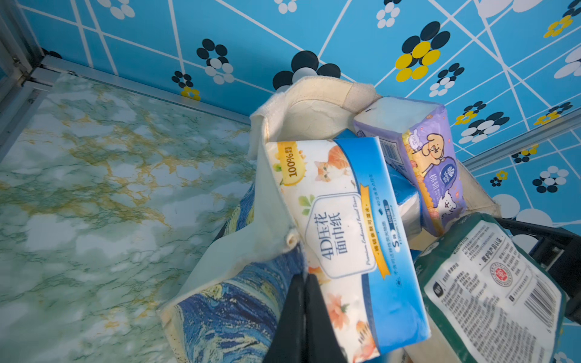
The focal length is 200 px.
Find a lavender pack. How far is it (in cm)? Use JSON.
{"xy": [410, 126], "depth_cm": 17.8}
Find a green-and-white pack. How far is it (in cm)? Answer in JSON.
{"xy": [495, 300], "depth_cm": 16.9}
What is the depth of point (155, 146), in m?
0.348
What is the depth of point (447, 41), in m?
0.393
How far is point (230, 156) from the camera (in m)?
0.413
